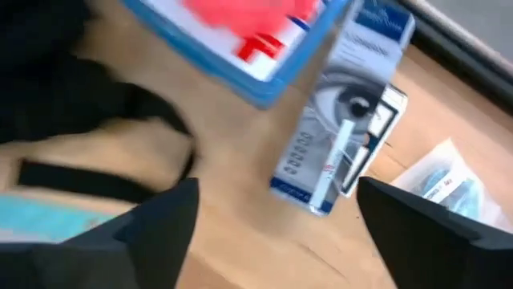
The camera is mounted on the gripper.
Moving straight along its axis, the tool tip reaches the level of the red-and-blue packet seen at column 256, row 36 after 9.8 cm.
To line the gripper up with the red-and-blue packet seen at column 256, row 36 in its own frame, it must move 6.3 cm up.
My fingers reach the small grey-and-white eye-picture carton seen at column 323, row 106 once I move 4.0 cm right, 1.4 cm up and 10.1 cm forward.
Relative to the jaws, the side-to-side position of the red-and-blue packet seen at column 256, row 36 is 1.1 cm left.
